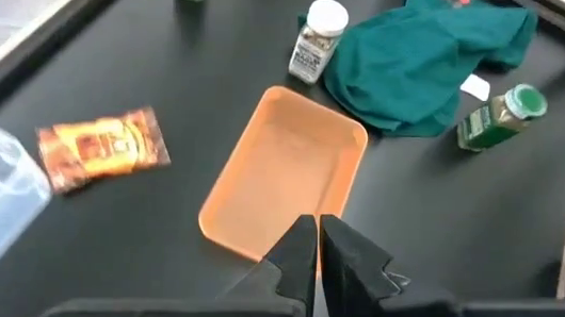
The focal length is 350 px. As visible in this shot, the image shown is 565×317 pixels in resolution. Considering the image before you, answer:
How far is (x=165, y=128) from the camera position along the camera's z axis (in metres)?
0.422

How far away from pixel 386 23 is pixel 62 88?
438 mm

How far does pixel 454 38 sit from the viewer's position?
47.5cm

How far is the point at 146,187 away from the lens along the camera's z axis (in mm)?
392

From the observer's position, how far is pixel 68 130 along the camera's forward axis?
39.5 centimetres

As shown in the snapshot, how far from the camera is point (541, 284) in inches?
17.19

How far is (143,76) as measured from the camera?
44.3 centimetres

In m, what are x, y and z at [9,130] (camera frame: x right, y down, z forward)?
(-0.307, -0.032, 0.388)

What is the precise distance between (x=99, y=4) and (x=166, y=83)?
0.148m

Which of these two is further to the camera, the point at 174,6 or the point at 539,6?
the point at 539,6

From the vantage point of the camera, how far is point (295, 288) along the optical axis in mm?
61

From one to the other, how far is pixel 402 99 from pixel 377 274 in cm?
43.8

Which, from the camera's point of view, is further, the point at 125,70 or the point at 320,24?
the point at 125,70

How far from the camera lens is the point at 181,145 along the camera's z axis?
41.8 centimetres

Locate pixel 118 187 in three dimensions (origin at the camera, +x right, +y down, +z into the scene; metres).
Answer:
(-0.183, 0.033, 0.387)

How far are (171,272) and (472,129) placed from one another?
0.425 meters

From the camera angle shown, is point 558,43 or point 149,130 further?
point 558,43

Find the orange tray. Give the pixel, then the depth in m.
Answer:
(284, 170), 0.409 m
